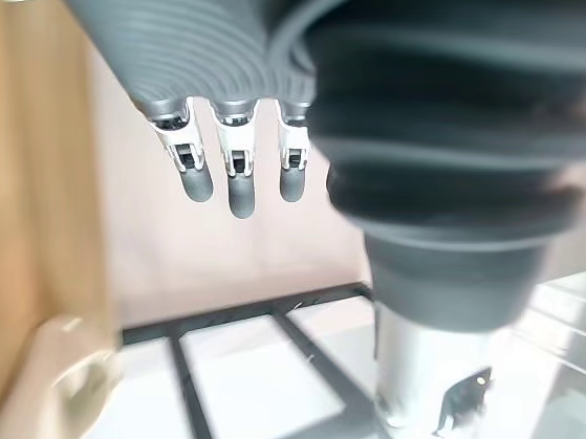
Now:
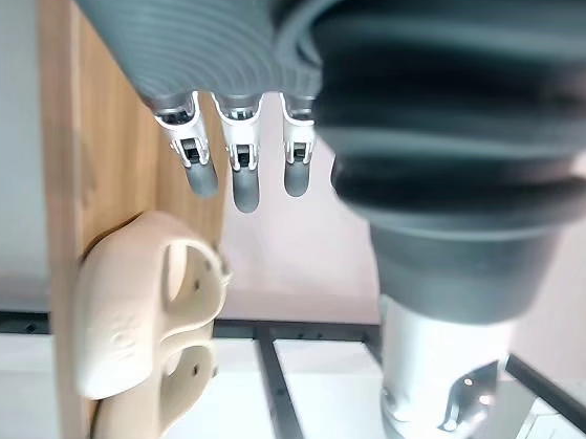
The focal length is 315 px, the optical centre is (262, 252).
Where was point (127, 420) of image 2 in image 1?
out of view
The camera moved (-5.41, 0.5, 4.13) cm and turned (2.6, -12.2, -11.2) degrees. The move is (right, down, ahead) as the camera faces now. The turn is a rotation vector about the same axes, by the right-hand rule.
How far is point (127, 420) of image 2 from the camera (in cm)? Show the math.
In image 1: out of view, so can't triangulate
Depth by eye ≈ 17.7 cm
